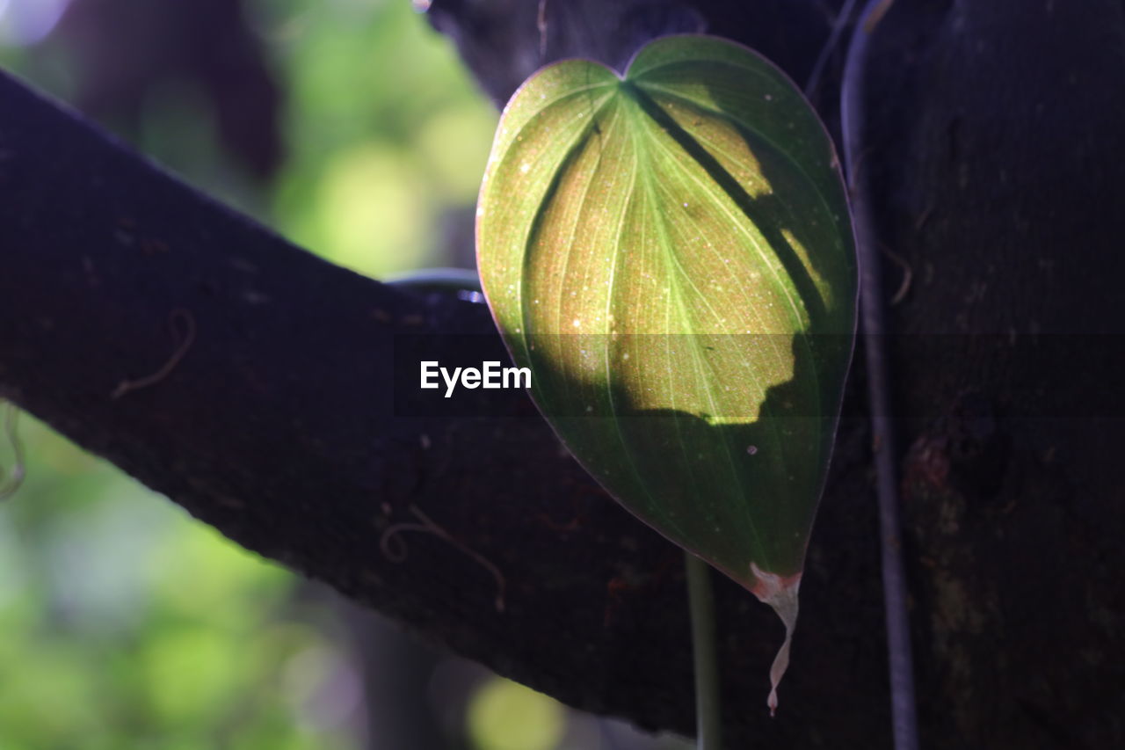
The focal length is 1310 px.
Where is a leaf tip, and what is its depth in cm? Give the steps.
Position in the image: (784, 610)
Edge pixels: (775, 713), (776, 573)
Size in pixels = sqrt((776 - 775)^2 + (713 - 573)^2) = 140 px
True size ≈ 1.9 cm
Depth = focal length * true size / size in pixels = 1310 * 1.9 / 140 = 17.8 cm
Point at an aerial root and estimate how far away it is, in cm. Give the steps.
Position in the image: (439, 534)
Edge pixels: (388, 526), (505, 584)
Size in pixels = sqrt((505 - 388)^2 + (584 - 526)^2) = 131 px
True size ≈ 2.4 cm
Depth = focal length * true size / size in pixels = 1310 * 2.4 / 131 = 24.0 cm
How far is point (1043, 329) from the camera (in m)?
0.223
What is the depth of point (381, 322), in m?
0.249
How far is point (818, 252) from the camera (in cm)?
19.0
